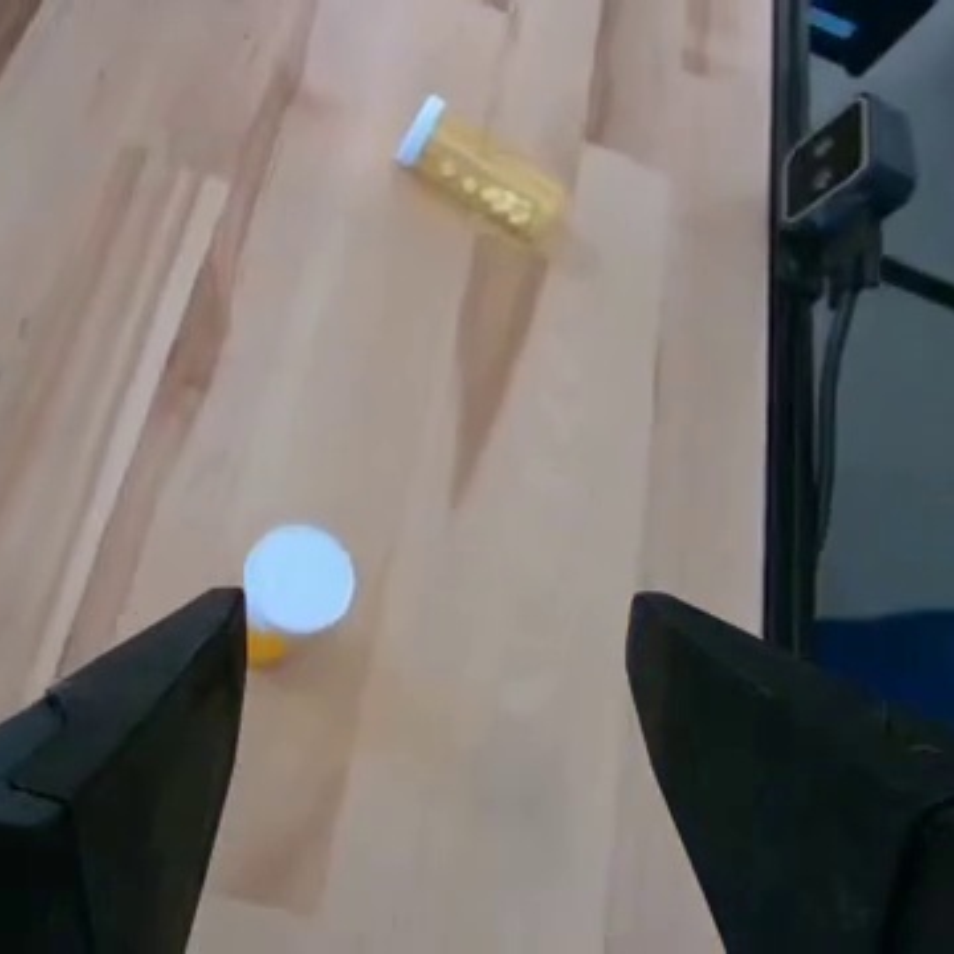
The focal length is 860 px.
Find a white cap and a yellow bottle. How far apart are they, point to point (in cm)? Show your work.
White cap: at (298, 571), depth ≈ 20.3 cm
Yellow bottle: at (451, 155), depth ≈ 34.5 cm
Difference in the image plane ≈ 16.1 cm
Depth difference = 34.5 − 20.3 = 14.2 cm
Total distance = √(difference in the image plane² + depth difference²) = √(16.1² + 14.2²) = 21.5 cm
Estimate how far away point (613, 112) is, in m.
0.387
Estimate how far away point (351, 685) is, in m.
0.263
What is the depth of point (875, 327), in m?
1.625
